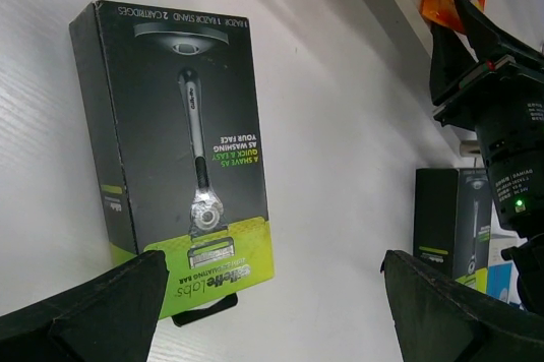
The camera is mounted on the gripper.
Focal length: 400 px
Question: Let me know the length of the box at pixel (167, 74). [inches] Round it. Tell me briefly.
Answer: 7 in.

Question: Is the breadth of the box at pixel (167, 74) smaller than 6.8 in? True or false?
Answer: True.

